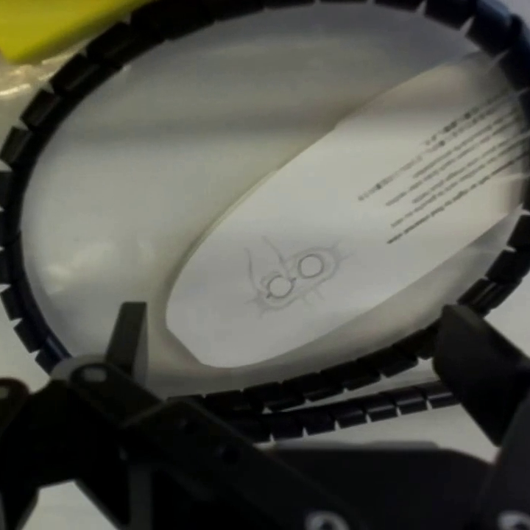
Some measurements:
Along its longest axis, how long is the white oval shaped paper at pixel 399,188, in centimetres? ~13.0 cm
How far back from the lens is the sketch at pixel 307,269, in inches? ~7.2 in
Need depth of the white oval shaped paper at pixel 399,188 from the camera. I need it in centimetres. ~17.2 cm
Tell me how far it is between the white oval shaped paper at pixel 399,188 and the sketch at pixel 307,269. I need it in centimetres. ~3.9 cm
